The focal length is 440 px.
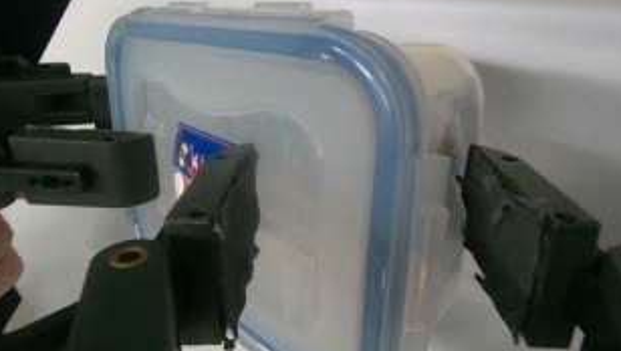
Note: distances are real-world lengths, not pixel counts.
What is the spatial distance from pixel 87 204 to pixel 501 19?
0.536 feet

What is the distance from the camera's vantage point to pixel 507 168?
87mm

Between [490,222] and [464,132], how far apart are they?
0.107 feet

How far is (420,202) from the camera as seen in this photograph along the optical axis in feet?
0.277

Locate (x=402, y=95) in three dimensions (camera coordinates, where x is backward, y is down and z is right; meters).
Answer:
(-0.077, -0.014, 0.016)

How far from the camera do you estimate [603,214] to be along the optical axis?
133 mm

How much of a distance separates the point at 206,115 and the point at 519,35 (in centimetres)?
12.0

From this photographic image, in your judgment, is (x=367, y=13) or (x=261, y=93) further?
(x=367, y=13)

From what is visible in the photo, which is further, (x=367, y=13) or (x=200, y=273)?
(x=367, y=13)

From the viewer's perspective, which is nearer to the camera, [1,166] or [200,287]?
[200,287]

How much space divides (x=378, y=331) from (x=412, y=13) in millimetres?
150

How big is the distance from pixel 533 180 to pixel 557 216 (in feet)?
0.041

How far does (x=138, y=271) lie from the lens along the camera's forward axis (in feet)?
0.213

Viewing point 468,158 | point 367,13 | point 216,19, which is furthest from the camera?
point 367,13

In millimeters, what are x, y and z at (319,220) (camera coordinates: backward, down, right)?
(-98, 10, 2)

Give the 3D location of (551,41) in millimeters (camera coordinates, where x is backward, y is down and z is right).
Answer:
(-155, -49, 87)

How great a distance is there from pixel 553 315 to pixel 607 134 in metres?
0.092

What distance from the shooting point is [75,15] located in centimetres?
42.7

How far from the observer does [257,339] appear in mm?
149

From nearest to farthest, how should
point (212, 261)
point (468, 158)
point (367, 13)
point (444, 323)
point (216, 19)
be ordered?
point (212, 261), point (468, 158), point (216, 19), point (444, 323), point (367, 13)

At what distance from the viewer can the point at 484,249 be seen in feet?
0.298

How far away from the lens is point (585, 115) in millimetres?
143

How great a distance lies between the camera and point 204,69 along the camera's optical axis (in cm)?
13.1
